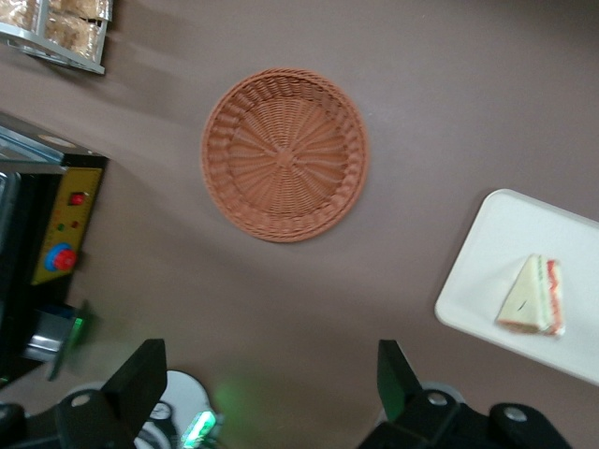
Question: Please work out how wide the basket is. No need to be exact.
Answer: approximately 0.29 metres

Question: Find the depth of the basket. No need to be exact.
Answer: approximately 0.67 metres

